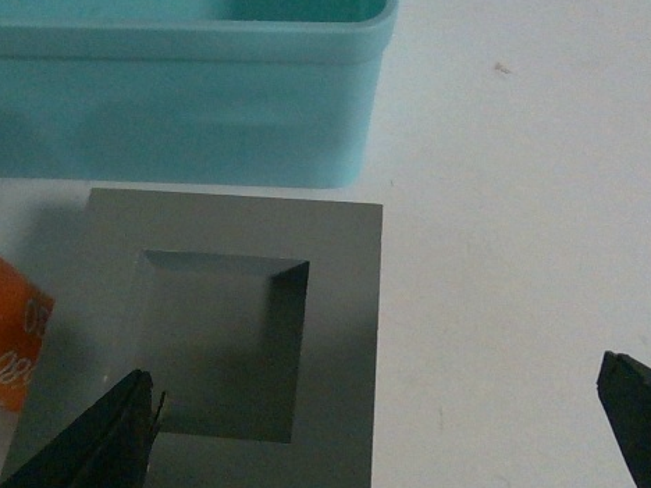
Let me know whether the surface at (283, 29) is farther from the camera than 200 millimetres. Return a boolean.
=> false
Let me know whether the surface at (173, 224) is farther from the camera than 300 millimetres. Return a boolean.
=> false
Let me know whether the surface at (540, 342) is farther from the camera than 400 millimetres. Return a boolean.
=> false
Let me know whether the surface at (508, 263) is farther from the camera than 600 millimetres. Return a boolean.
=> false
Let me know whether the surface at (342, 334) is farther from the camera than 210 millimetres. Return a boolean.
=> false
